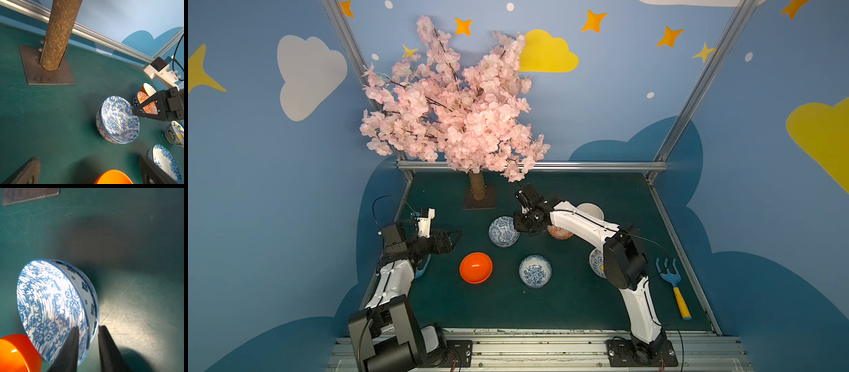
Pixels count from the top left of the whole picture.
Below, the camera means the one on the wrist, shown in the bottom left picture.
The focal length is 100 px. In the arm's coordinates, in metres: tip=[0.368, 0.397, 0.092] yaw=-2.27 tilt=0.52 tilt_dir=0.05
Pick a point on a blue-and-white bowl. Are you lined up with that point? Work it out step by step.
Blue-and-white bowl: pixel (50, 305)
Spot straight below the gripper: (91, 336)
Gap right in the picture ≈ -0.077 m
Gap up in the picture ≈ 0.005 m
Picture right, in the arm's axes = (cos(yaw), sin(yaw)) = (cos(-2.27), sin(-2.27)) = (-0.644, -0.765)
Picture up, in the arm's axes = (-sin(yaw), cos(yaw)) = (0.765, -0.644)
Move = gap right × picture right + gap up × picture up = -0.077 × (-0.644, -0.765) + 0.005 × (0.765, -0.644) = (0.053, 0.056) m
New position = tip + move = (0.368, 0.397) + (0.053, 0.056) = (0.421, 0.453) m
Length of the move = √(0.053² + 0.056²) = 0.077 m
Lined up (within 0.02 m)? 0.077 ≥ 0.02, so no
